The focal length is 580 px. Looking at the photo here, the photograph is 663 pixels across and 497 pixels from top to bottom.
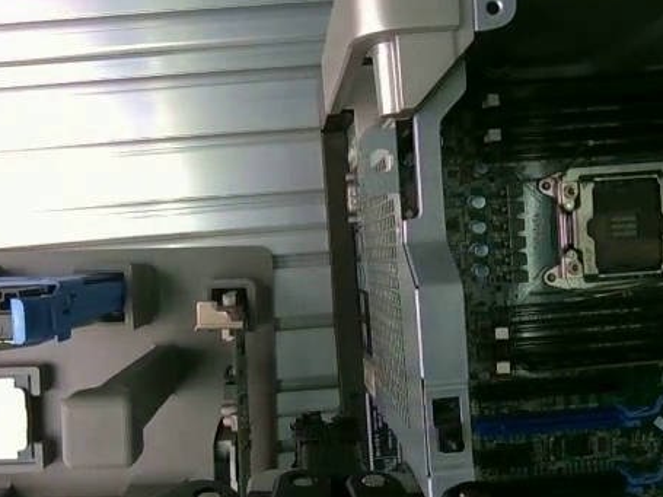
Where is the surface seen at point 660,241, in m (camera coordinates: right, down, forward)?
(0.199, -0.004, 0.359)

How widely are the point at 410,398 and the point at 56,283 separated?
0.492 feet

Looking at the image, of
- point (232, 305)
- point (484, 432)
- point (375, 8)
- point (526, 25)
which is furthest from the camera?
point (484, 432)

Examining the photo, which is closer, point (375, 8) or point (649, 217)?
point (375, 8)

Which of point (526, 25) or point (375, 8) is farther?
point (526, 25)

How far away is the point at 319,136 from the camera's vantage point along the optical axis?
36.4cm

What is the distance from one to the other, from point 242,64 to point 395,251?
194 mm

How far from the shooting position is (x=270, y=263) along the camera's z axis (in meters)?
0.358

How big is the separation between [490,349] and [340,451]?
0.228 metres

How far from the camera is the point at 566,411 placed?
0.355 meters

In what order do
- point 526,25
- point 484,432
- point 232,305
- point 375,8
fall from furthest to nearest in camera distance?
point 484,432 → point 232,305 → point 526,25 → point 375,8

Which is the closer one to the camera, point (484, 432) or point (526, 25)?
point (526, 25)

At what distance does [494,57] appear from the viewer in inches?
12.37

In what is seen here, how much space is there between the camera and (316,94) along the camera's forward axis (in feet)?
1.195

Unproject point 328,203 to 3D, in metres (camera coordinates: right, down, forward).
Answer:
(-0.002, -0.027, 0.348)

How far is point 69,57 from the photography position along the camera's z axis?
35.4 cm

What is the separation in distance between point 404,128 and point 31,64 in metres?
0.266

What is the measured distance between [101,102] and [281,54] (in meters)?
0.118

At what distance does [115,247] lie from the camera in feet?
1.167

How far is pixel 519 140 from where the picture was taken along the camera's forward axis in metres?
0.351

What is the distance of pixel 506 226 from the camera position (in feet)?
1.156

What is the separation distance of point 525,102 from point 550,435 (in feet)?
0.663

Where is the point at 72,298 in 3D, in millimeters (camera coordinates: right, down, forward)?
(-109, 21, 234)
